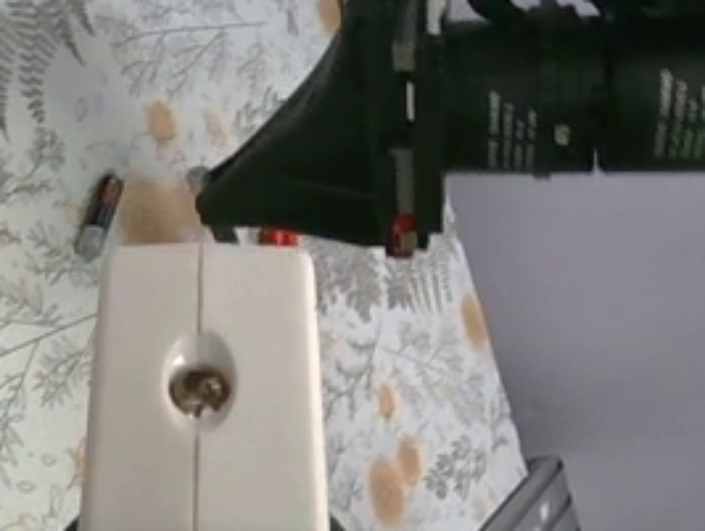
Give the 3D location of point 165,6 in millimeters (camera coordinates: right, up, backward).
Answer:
(-90, 122, -503)

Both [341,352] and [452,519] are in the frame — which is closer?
[341,352]

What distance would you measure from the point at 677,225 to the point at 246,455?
727mm

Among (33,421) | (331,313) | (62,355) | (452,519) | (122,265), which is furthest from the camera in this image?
(452,519)

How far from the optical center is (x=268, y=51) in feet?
1.923

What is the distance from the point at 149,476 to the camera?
8.2 cm

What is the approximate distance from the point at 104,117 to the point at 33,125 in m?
0.046

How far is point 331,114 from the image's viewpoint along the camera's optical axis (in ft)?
1.300

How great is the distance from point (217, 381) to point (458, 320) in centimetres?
65.3

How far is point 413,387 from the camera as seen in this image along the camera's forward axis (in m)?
0.644

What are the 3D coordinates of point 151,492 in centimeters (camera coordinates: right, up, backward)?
(-1.6, -1.8, -8.2)

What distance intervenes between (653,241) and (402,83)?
1.491 ft

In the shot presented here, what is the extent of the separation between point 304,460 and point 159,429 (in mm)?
12

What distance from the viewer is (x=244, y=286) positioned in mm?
94

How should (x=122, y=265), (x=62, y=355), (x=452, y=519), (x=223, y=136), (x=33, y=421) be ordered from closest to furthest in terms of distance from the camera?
(x=122, y=265) < (x=33, y=421) < (x=62, y=355) < (x=223, y=136) < (x=452, y=519)

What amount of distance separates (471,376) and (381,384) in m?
0.145

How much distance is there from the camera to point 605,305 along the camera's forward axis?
2.616ft

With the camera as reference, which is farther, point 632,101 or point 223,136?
point 223,136

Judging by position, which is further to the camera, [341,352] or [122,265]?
[341,352]

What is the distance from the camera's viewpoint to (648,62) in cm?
36.9

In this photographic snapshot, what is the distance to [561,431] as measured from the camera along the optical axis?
0.826 meters

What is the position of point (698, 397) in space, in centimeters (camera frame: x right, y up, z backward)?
(25.0, -9.8, -78.1)

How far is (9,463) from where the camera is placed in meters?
0.336
